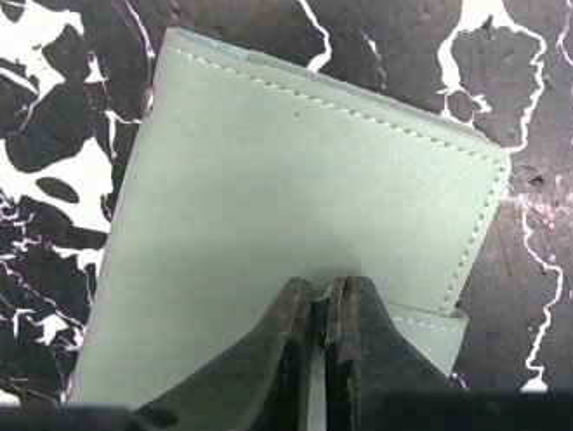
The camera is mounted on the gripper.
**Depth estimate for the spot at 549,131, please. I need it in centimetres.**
about 15.0 centimetres

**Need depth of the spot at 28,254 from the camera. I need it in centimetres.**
about 16.9 centimetres

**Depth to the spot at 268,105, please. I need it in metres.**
about 0.140 metres

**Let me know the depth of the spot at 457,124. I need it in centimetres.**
about 15.0 centimetres

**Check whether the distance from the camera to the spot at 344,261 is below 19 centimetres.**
yes

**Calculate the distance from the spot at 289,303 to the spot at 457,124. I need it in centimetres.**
about 5.7 centimetres

